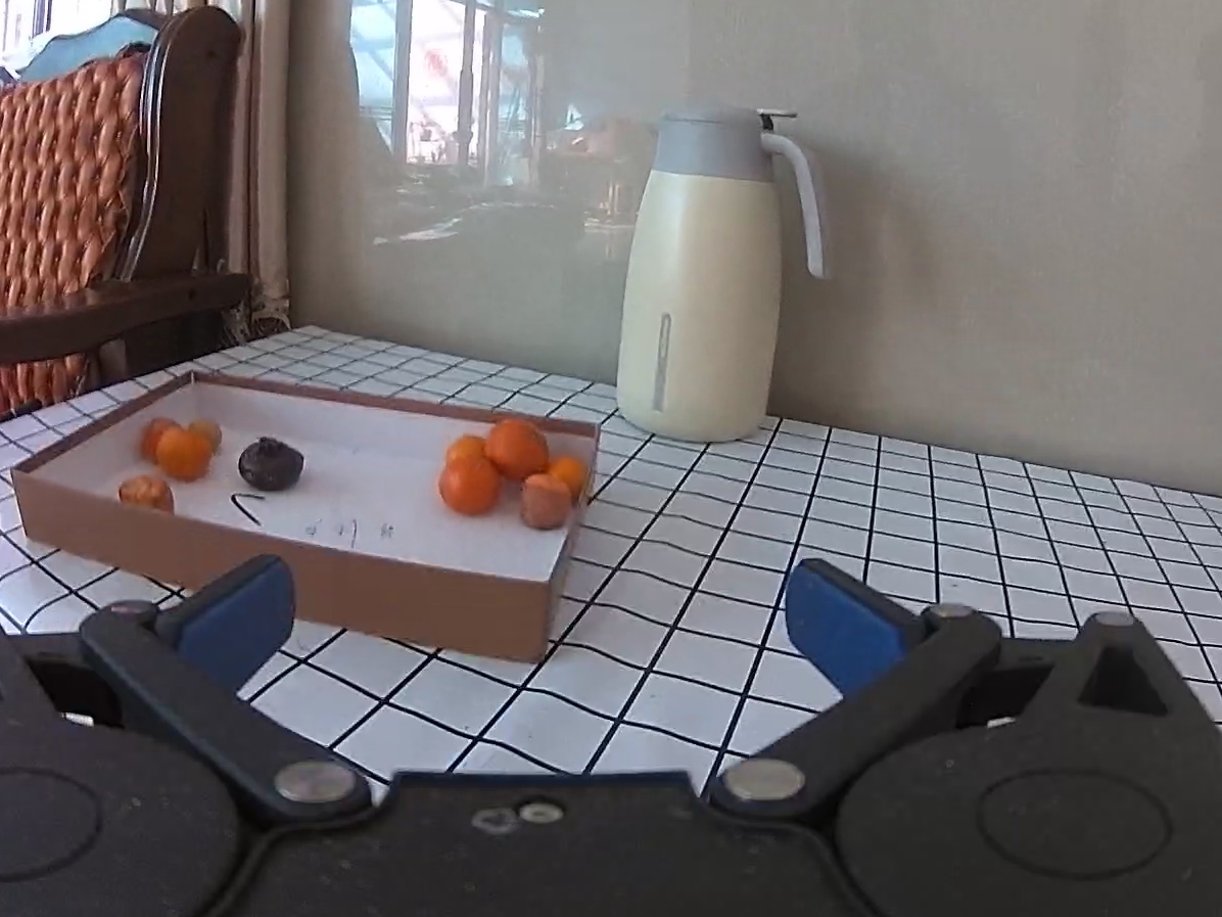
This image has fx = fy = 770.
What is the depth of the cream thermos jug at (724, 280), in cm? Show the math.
Real size: about 27.2 cm
Opposite edges: (707, 440), (743, 109)
Apparent size = sqrt((743 - 707)^2 + (440 - 109)^2) = 333 px
Depth = focal length * real size / apparent size = 770 * 27.2 / 333 = 62.9 cm
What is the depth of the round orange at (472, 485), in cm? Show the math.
Real size: about 4.0 cm
Opposite edges: (438, 485), (501, 485)
Apparent size = 501 - 438 = 63 px
Depth = focal length * real size / apparent size = 770 * 4.0 / 63 = 48.9 cm
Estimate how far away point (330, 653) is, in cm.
34.3
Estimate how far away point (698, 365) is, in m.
0.608
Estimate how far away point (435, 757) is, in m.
0.284
